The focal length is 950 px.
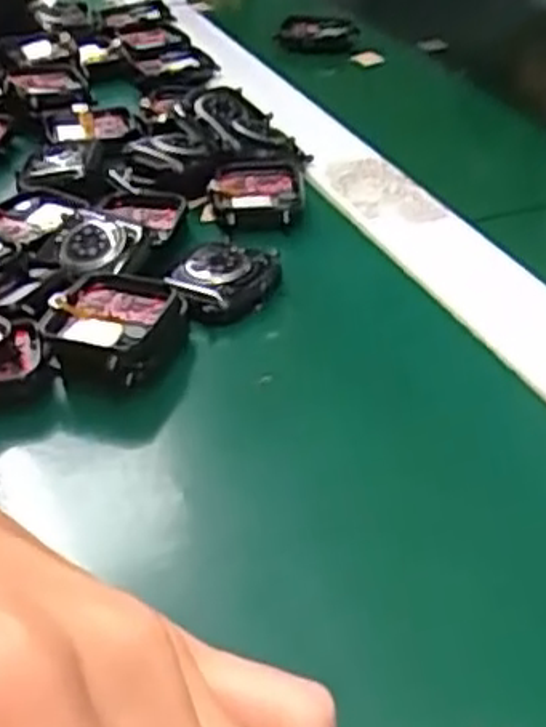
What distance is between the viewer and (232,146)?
0.42 metres

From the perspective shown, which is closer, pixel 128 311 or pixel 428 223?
pixel 128 311

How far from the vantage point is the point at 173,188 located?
0.41 m

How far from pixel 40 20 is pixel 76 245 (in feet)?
0.88

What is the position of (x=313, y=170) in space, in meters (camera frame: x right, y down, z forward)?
(0.017, -0.085, 0.435)

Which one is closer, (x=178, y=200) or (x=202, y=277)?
(x=202, y=277)

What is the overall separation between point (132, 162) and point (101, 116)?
6.8cm

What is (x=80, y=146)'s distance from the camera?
43.3 cm

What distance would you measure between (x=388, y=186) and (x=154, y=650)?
0.32 metres

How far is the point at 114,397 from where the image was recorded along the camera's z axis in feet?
1.00

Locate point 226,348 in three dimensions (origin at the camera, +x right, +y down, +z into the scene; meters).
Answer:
(-0.016, -0.005, 0.336)

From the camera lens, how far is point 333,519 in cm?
28.5

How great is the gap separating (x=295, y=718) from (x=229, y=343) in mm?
177

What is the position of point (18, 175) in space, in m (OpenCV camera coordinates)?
(-0.112, -0.082, 0.424)

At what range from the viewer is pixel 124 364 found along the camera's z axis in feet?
0.98

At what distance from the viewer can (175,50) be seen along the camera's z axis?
0.55 meters

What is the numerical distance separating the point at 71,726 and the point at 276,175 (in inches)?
12.65

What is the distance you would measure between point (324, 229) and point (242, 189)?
4.0 cm

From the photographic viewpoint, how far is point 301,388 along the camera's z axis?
1.046 feet

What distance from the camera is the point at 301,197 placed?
1.323ft
